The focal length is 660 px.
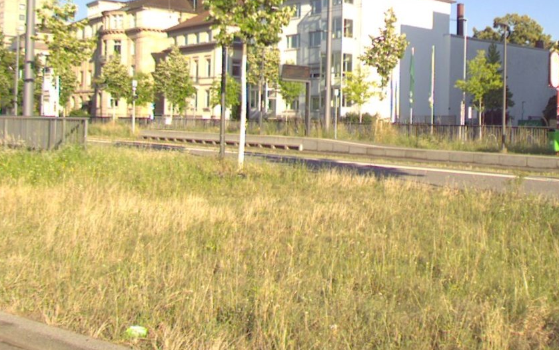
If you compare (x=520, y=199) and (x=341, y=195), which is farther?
(x=341, y=195)

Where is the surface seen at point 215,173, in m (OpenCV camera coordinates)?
(-1.18, -0.05, 12.89)

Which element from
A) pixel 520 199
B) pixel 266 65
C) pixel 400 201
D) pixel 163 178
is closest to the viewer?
pixel 520 199

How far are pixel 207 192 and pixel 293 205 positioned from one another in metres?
2.06

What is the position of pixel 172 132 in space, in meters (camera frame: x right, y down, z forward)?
(-6.42, -2.59, 41.66)

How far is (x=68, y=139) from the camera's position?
17572 millimetres

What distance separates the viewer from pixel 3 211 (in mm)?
9791

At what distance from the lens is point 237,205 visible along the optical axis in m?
10.2

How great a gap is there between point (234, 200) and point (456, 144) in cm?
1855

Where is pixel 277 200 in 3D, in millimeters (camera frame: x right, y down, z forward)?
(-8, 374, 10459)

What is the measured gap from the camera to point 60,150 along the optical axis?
59.5 ft

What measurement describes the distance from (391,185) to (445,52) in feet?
186

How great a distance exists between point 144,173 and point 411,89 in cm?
4644

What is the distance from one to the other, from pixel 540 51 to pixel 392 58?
5176 cm

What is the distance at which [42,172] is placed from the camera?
47.1ft

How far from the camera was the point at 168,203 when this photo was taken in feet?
36.1

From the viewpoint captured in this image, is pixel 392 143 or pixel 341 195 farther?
pixel 392 143

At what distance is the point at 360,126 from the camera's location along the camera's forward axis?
51075 mm

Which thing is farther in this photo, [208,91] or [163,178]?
[208,91]

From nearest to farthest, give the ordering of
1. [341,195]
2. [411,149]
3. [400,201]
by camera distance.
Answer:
[400,201], [341,195], [411,149]

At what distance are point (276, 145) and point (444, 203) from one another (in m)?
20.6

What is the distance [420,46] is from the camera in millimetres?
62007

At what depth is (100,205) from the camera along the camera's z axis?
10958 millimetres
